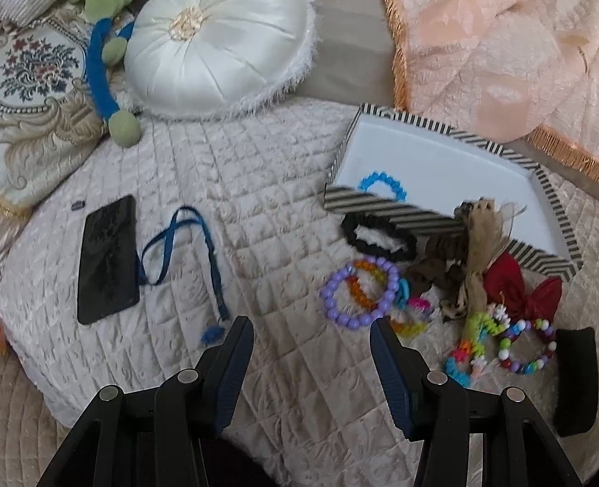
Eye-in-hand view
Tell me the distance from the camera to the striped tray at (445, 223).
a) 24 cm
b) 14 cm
a
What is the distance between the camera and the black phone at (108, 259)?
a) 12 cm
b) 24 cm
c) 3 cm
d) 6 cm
b
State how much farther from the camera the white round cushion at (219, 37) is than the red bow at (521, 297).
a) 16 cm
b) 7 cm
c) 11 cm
a
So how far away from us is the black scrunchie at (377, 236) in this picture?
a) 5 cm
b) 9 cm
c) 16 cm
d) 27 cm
d
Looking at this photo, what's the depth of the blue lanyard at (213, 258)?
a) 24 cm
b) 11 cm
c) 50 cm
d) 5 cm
a
